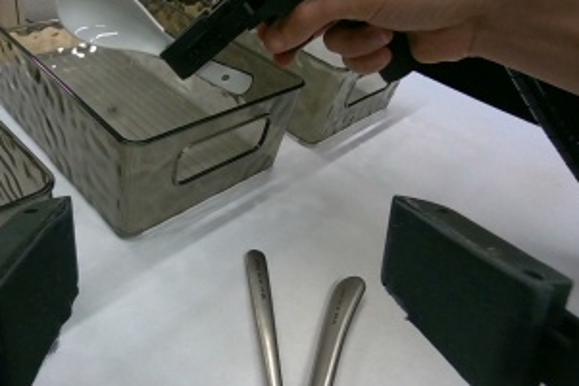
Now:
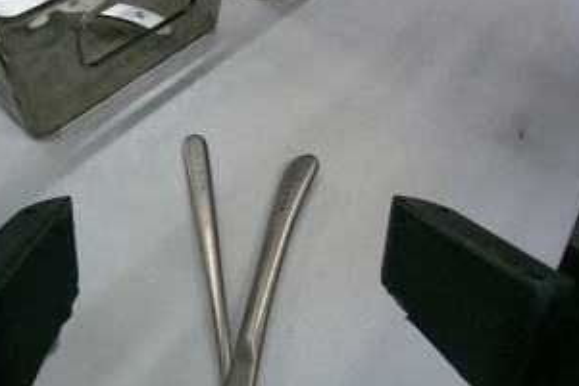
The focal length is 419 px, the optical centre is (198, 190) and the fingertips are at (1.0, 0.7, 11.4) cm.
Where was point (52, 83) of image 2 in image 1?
[150, 192]
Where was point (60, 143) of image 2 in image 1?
[142, 243]
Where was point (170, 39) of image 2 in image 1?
[237, 171]
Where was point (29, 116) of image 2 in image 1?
[122, 217]
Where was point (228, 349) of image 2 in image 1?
out of view
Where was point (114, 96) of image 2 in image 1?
[188, 211]
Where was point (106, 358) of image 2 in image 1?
out of view
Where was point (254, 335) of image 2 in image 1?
out of view
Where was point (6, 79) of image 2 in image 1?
[116, 185]
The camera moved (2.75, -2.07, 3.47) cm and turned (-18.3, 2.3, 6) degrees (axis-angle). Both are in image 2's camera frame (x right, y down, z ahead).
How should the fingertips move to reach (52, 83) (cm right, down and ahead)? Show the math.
In image 1: (150, 192)
Lens distortion: small
With the camera's turn undone = (150, 192) rotated by (18.3, -2.3, -6) degrees = (123, 60)
Parallax in x = 123 - 52 = 71 px
Pixels from centre = 123 - 198 = -75 px
Depth = (focal length * move right - pixels from centre * move ahead) / parallax = (419 * 2.75 - (-75) * 3.47) / 71 = (1152.25 - (-260.25)) / 71 = 1412.5 / 71 = 19.9 cm
Right of the camera = (x - centre x) * depth / focal length = (52 - 198) * 19.9 / 419 = -6.9 cm
Down from the camera = (y - centre y) * depth / focal length = (83 - 190) * 19.9 / 419 = -5.1 cm
From the fingertips = (right, down, depth) - fingertips = (-6.9, -5.1, 19.9) - (1.0, 0.7, 11.4) = (-7.9, -5.8, 8.5) cm
Between the fingers? no
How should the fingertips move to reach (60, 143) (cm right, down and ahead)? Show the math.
In image 1: (142, 243)
Lens distortion: small
With the camera's turn undone = (142, 243) rotated by (18.3, -2.3, -6) degrees = (123, 115)
Parallax in x = 123 - 60 = 63 px
Pixels from centre = 123 - 198 = -75 px
Depth = (focal length * move right - pixels from centre * move ahead) / parallax = (419 * 2.75 - (-75) * 3.47) / 63 = (1152.25 - (-260.25)) / 63 = 1412.5 / 63 = 22.4 cm
Right of the camera = (x - centre x) * depth / focal length = (60 - 198) * 22.4 / 419 = -7.4 cm
Down from the camera = (y - centre y) * depth / focal length = (143 - 190) * 22.4 / 419 = -2.5 cm
From the fingertips = (right, down, depth) - fingertips = (-7.4, -2.5, 22.4) - (1.0, 0.7, 11.4) = (-8.4, -3.2, 11.0) cm
Between the fingers? no
